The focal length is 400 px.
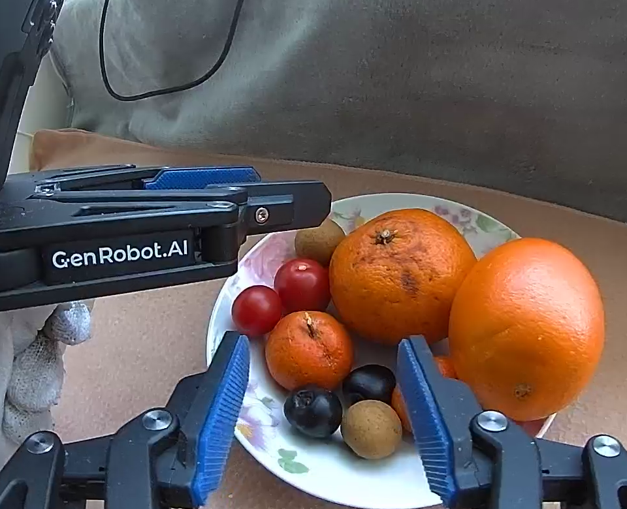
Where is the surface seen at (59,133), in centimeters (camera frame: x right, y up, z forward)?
(-31.6, 14.7, 41.2)

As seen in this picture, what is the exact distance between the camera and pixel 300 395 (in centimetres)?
16.3

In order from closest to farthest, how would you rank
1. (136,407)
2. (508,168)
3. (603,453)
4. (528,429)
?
(603,453) → (528,429) → (136,407) → (508,168)

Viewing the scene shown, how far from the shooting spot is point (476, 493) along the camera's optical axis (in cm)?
6.1

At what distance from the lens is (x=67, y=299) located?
0.080 meters

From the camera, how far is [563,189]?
0.744ft

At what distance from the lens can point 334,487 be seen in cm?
13.6

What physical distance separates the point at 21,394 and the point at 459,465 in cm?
12.9

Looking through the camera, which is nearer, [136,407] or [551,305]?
[551,305]

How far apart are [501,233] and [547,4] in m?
0.131

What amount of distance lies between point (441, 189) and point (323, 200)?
136mm

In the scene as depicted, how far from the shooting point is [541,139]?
0.208m

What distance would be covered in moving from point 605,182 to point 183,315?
28.3 centimetres

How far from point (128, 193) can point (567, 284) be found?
141 mm

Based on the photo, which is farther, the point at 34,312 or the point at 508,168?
the point at 508,168

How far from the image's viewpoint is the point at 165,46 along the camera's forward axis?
0.281 metres

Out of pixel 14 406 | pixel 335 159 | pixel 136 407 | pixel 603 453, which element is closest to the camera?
pixel 603 453

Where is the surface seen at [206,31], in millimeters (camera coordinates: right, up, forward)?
(-81, 167, 262)

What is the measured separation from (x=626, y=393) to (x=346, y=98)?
240 mm

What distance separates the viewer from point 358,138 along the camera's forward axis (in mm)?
269

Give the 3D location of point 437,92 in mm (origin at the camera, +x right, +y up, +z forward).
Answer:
(73, 95, 216)

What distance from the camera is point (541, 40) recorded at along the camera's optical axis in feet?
0.541

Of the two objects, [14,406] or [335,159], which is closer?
[14,406]
